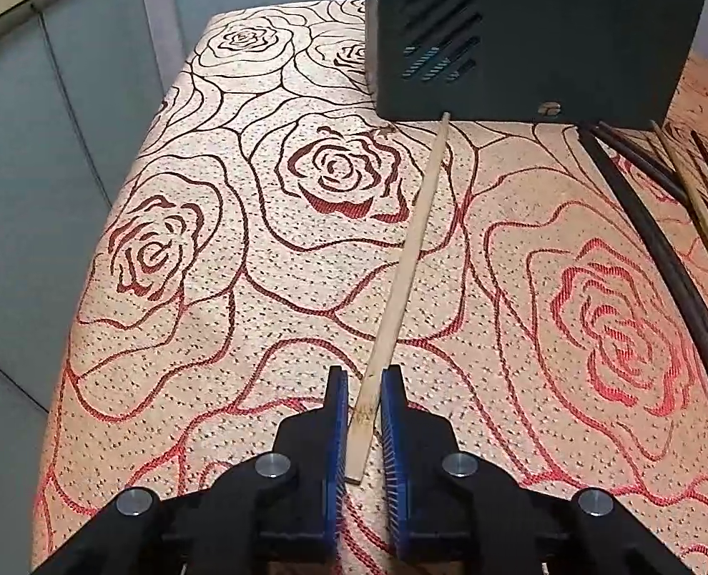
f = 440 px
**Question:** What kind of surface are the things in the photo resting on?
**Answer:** They are on a surface covered with a light cloth patterned with roses.

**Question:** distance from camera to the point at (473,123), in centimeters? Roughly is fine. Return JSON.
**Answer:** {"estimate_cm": 23}

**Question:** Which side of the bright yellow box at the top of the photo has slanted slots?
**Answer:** The box is dark, not yellow; the slots are on its left.

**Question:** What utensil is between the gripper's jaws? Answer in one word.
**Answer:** Chopstick

